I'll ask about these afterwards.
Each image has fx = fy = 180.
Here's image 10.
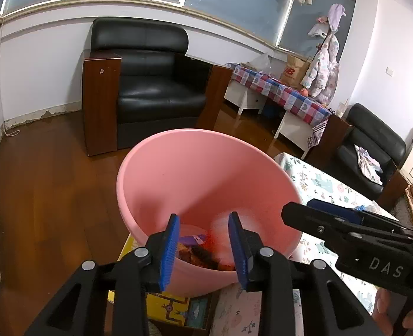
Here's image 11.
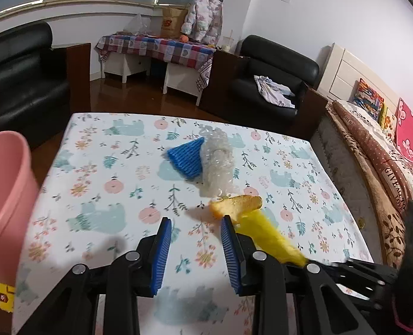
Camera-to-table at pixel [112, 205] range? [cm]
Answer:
17.9 centimetres
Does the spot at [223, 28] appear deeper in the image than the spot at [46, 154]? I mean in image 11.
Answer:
Yes
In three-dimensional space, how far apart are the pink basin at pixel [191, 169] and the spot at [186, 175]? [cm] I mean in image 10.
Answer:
1.4 centimetres
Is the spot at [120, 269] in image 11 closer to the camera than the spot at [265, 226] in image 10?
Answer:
Yes
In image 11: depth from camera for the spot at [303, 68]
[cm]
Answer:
139.6 centimetres
